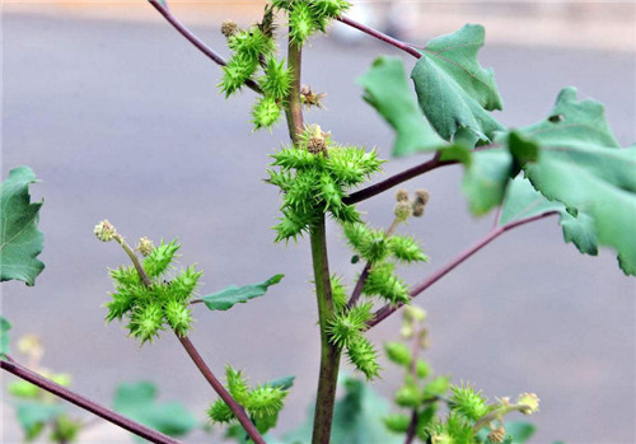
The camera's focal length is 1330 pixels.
In camera coordinates, the thin branch seen at (456, 263) has a depth of 65cm.
The camera sees the cluster of burs seen at (154, 293) at a depth of 61cm.
Relative to the camera, the green leaf seen at (457, 87) sits at a depth of 61cm.
